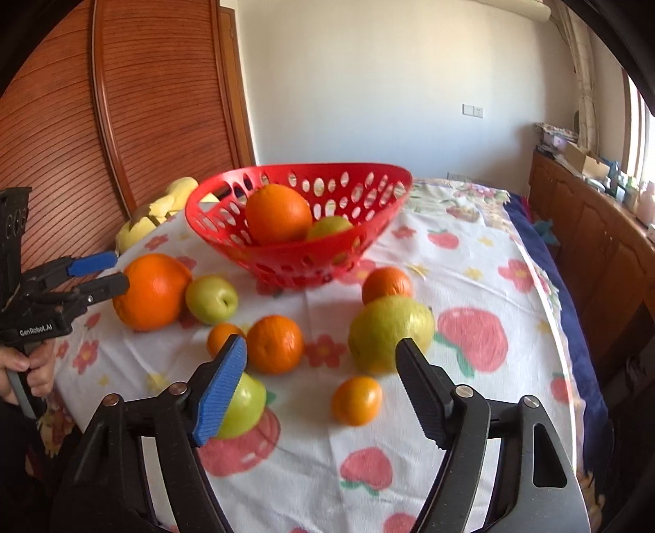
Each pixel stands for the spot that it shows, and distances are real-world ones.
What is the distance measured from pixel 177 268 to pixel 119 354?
0.12 metres

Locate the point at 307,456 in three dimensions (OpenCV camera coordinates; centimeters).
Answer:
(-0.9, 12.4, 13.6)

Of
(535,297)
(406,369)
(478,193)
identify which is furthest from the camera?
(478,193)

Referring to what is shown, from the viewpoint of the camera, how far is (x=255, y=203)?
258mm

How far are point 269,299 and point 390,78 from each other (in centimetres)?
200.6

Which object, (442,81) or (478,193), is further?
(442,81)

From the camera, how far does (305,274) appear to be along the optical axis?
0.23m

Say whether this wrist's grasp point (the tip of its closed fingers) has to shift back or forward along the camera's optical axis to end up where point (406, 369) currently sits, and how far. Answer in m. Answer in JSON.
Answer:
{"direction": "back", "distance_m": 0.034}

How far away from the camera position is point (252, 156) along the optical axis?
2240 mm

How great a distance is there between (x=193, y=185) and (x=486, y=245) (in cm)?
82.0

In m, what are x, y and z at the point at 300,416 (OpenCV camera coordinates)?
(-0.014, 0.105, 0.161)

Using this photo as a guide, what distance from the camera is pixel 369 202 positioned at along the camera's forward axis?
314mm

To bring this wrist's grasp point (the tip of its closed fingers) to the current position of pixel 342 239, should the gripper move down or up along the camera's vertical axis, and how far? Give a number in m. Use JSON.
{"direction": "up", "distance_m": 0.060}

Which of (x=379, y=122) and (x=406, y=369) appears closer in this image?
(x=406, y=369)

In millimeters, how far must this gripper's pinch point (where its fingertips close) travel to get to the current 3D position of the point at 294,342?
53

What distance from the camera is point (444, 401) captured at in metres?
0.07

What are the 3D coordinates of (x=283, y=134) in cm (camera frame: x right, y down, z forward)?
(-33.1, -124.4, 204.2)

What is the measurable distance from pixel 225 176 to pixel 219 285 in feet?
0.56

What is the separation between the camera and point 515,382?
5.91 inches

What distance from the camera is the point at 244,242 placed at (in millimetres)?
308

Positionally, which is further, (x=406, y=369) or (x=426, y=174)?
(x=426, y=174)

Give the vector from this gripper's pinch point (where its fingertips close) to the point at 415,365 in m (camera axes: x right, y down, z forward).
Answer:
(0.035, -0.001, -0.042)

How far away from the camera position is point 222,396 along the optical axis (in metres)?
0.08

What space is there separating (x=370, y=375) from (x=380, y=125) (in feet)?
6.72

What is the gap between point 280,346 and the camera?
17.1 centimetres

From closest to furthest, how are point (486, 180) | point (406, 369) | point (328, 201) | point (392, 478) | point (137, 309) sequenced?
point (406, 369)
point (392, 478)
point (137, 309)
point (328, 201)
point (486, 180)

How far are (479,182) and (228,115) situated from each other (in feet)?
6.36
